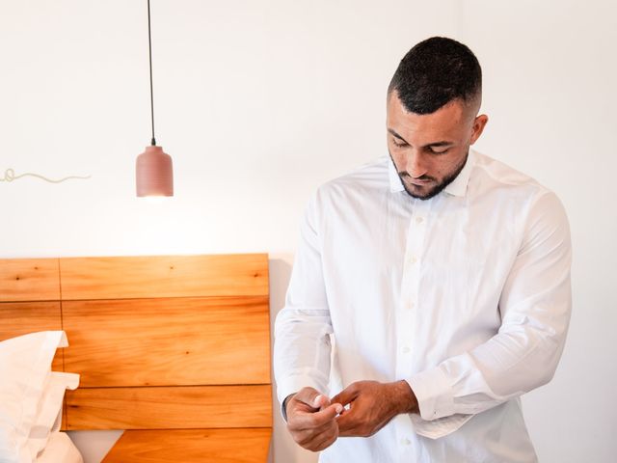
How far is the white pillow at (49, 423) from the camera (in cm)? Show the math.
Edge pixels: (55, 371), (54, 462)
Physical size ~ 29.1 cm
Size in the image = sqrt((55 - 54)**2 + (462 - 371)**2) = 91 px
Focal length ~ 600 px
Distance from the camera = focal length * physical size / size in the image = 600 * 29.1 / 91 = 191.9 cm
